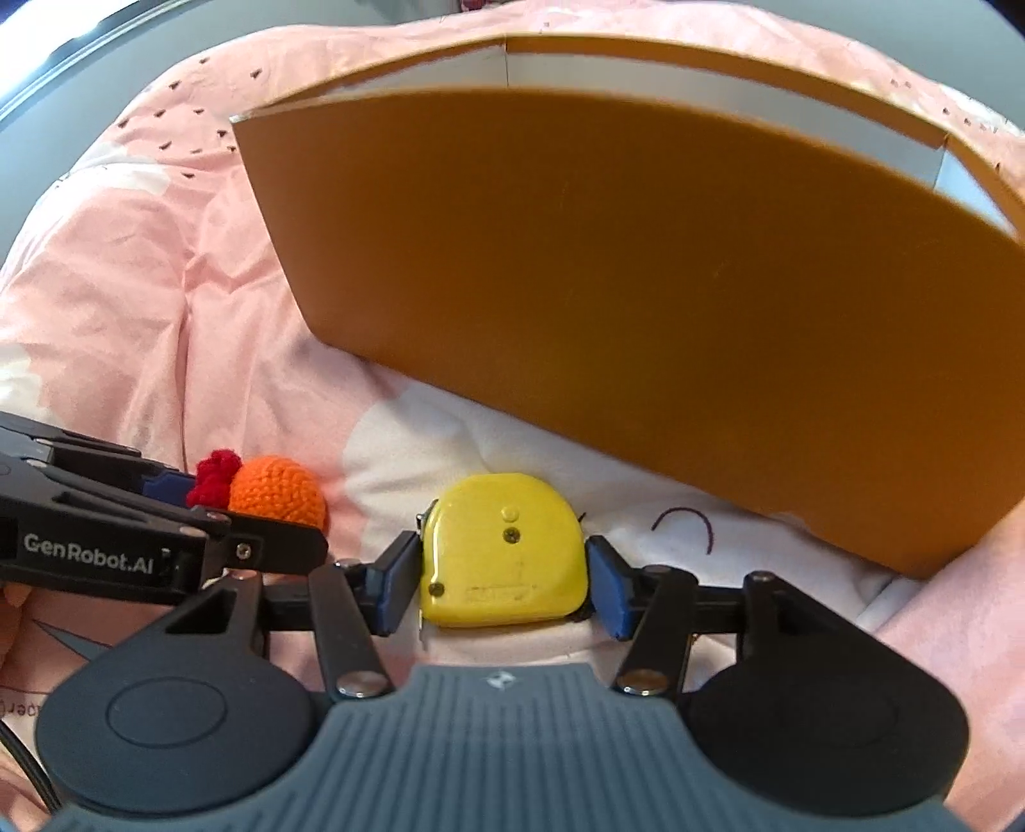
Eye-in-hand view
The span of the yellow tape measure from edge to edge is 45 millimetres.
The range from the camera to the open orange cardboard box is 109 millimetres.
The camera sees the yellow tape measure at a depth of 128 millimetres.
